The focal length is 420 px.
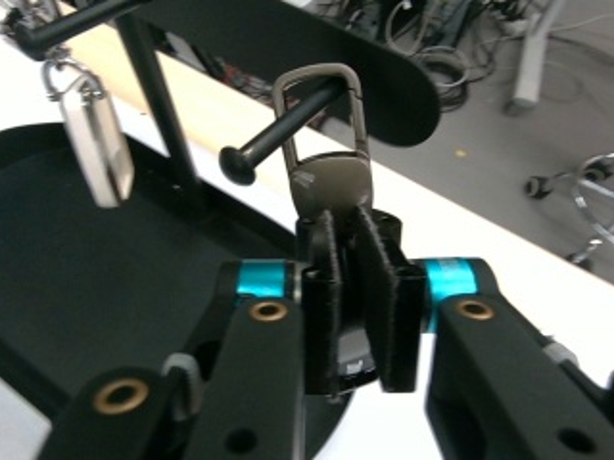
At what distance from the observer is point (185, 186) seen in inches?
10.34

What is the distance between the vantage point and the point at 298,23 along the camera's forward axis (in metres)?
0.103

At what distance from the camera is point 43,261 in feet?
0.856

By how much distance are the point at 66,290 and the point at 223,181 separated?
0.129 metres

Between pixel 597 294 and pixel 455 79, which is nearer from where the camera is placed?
pixel 597 294

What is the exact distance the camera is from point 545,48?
149.6 centimetres

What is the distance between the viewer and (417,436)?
0.741 ft

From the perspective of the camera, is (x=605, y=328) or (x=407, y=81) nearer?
(x=407, y=81)

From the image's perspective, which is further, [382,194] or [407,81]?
[382,194]

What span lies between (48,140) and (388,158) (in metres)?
0.978

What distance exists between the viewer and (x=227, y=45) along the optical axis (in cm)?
12.3

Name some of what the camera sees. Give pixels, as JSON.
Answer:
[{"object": "key fob", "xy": [334, 188]}]

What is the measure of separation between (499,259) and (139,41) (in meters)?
0.275

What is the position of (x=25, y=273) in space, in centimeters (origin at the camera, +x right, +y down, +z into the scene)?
(-17.6, 2.7, 25.6)

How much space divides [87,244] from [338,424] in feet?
0.632

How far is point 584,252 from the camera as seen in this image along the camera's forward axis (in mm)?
956

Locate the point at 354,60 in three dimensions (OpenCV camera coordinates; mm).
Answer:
(11, -42, 102)

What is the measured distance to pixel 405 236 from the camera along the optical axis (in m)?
0.316
